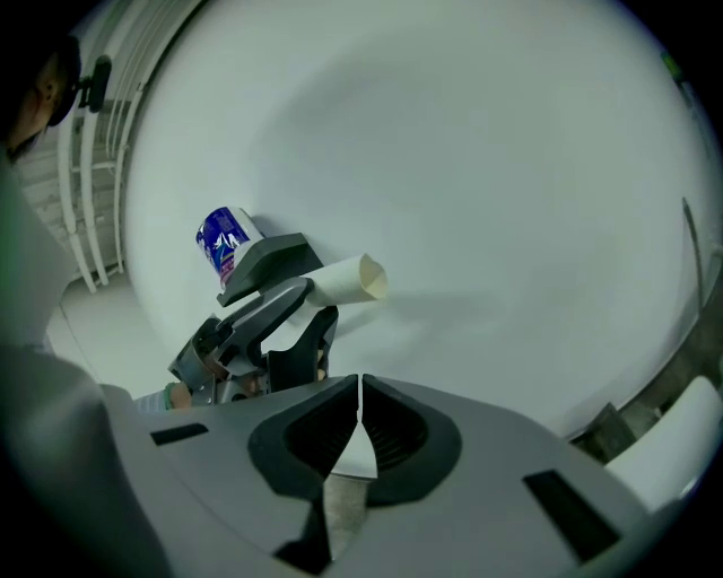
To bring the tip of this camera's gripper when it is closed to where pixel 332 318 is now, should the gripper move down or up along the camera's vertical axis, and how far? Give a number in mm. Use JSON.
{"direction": "up", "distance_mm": 27}

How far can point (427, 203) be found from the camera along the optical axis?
7.45 inches

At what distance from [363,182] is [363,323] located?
0.695 feet

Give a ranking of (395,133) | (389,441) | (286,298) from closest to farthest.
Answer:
1. (389,441)
2. (286,298)
3. (395,133)

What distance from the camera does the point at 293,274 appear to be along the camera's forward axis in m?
0.281

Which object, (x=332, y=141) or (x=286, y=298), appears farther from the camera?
(x=332, y=141)

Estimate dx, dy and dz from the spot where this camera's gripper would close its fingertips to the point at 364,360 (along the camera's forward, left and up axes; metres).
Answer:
(0.206, -0.014, -0.081)

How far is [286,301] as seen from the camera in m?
0.125

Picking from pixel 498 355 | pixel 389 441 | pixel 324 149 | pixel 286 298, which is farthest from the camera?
pixel 498 355

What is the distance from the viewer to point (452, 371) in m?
0.268

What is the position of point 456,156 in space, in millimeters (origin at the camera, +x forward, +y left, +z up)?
(156, -115, 160)

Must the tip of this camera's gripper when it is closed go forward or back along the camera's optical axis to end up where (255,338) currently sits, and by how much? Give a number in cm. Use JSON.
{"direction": "forward", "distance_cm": 2.2}

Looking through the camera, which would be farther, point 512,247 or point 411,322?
point 411,322

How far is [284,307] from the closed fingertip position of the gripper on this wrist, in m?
0.068

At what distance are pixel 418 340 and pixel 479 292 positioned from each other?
119mm

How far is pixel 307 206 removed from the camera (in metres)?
0.231

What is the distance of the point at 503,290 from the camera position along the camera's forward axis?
197 mm

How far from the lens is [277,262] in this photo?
0.248 meters

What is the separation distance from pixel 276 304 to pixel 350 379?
7.9 centimetres

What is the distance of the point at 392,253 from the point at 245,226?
214 mm

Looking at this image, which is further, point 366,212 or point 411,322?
point 411,322

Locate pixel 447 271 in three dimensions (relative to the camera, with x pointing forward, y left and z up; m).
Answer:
(0.213, -0.116, 0.025)

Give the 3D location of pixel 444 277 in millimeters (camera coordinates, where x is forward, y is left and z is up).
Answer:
(217, -113, 18)

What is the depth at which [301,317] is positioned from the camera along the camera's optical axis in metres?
0.315

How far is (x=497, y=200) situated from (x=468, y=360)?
24.8cm

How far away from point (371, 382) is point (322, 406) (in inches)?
1.29

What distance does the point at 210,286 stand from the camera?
1.237 feet
